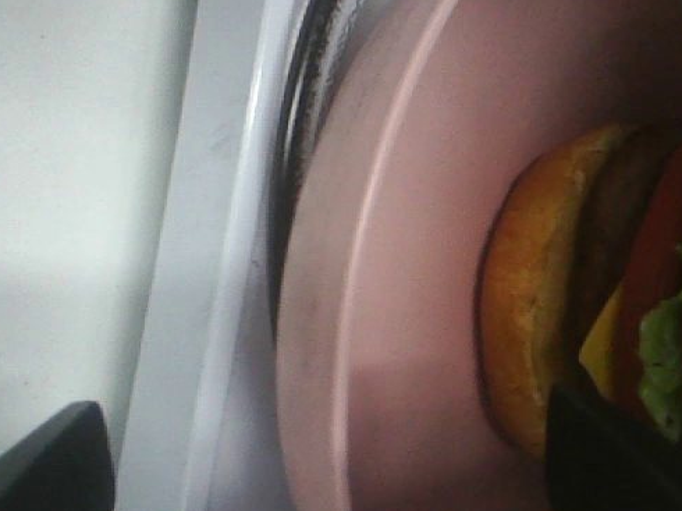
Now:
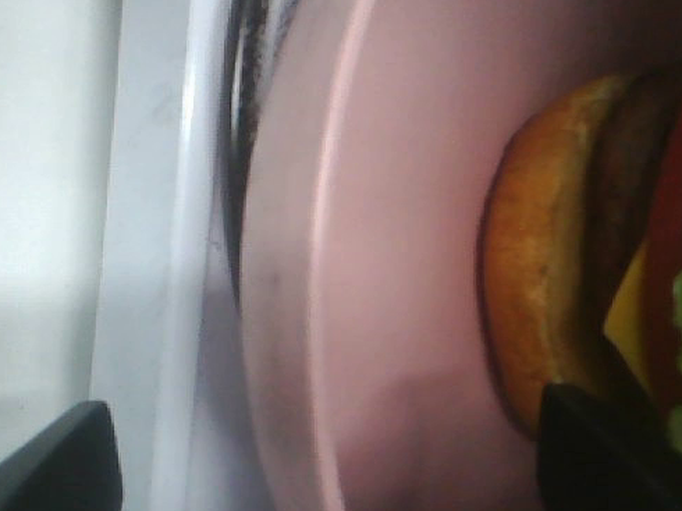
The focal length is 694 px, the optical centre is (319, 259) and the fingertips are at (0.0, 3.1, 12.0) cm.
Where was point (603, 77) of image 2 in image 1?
[603, 127]
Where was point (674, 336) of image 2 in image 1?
[637, 366]
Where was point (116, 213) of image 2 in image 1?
[170, 233]
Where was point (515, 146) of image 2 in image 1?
[519, 186]
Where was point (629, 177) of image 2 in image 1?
[615, 225]
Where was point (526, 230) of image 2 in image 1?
[522, 264]
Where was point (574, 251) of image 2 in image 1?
[561, 286]
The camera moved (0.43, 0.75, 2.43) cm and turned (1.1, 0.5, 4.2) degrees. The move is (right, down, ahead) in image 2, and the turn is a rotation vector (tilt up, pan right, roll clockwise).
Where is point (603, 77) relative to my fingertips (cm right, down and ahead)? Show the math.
In image 1: (603, 127)
Lens distortion: small
Corrected for the turn = (603, 127) rotated by (-1.1, -0.5, -4.2) degrees = (585, 121)
Disparity in y = 121 - 77 = 44 px
Pixels from centre = 121 - 259 = -138 px
Depth = (focal length × move down - pixels from centre × move ahead) / disparity = (694 × 0.75 - (-138) × 2.43) / 44 = (520.5 - (-335.34)) / 44 = 855.84 / 44 = 19.5 cm
Right of the camera = (x - centre x) × depth / focal length = (603 - 319) × 19.5 / 694 = 8.0 cm
Down from the camera = (y - centre y) × depth / focal length = (77 - 259) × 19.5 / 694 = -5.1 cm
From the fingertips = (right, down, depth) - fingertips = (8.0, -5.1, 19.5) - (0.0, 3.1, 12.0) = (8.0, -8.2, 7.5) cm
Would closing now pinch that exact spot? no
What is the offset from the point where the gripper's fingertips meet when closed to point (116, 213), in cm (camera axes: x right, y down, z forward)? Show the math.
In image 1: (170, 233)
Lens distortion: small
Corrected for the turn = (170, 233) rotated by (-1.1, -0.5, -4.2) degrees = (163, 258)
Disparity in x = 163 - 116 = 47 px
Pixels from centre = 163 - 319 = -156 px
Depth = (focal length × move right - pixels from centre × move ahead) / disparity = (694 × 0.43 - (-156) × 2.43) / 47 = (298.42 - (-379.08)) / 47 = 677.5 / 47 = 14.4 cm
Right of the camera = (x - centre x) × depth / focal length = (116 - 319) × 14.4 / 694 = -4.2 cm
Down from the camera = (y - centre y) × depth / focal length = (213 - 259) × 14.4 / 694 = -1.0 cm
From the fingertips = (right, down, depth) - fingertips = (-4.2, -1.0, 14.4) - (0.0, 3.1, 12.0) = (-4.2, -4.1, 2.4) cm
Would closing now pinch that exact spot? no
